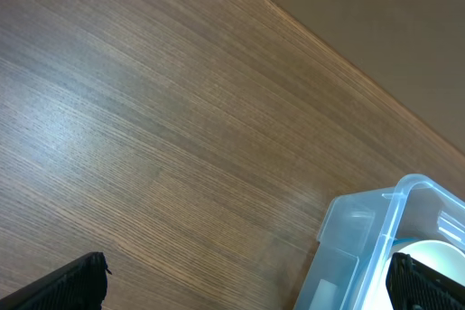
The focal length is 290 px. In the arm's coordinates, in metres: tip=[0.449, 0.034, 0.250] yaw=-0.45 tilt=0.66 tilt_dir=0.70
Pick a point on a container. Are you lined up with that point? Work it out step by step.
Container: pixel (412, 211)
Spot straight below the gripper: (179, 221)
Gap right in the picture ~ 0.255 m
Gap up in the picture ~ 0.014 m
Picture right, in the arm's axes = (cos(yaw), sin(yaw)) = (cos(-0.45), sin(-0.45)) = (0.900, -0.435)
Picture up, in the arm's axes = (-sin(yaw), cos(yaw)) = (0.435, 0.900)
Move = gap right * picture right + gap up * picture up = 0.255 * (0.900, -0.435) + 0.014 * (0.435, 0.900) = (0.236, -0.098) m
Goal = tip + move = (0.449, 0.034) + (0.236, -0.098) = (0.685, -0.064) m
Length of the move = sqrt(0.236**2 + (-0.098)**2) = 0.256 m
Lined up (within 0.02 m)? 0.256 >= 0.02, so no
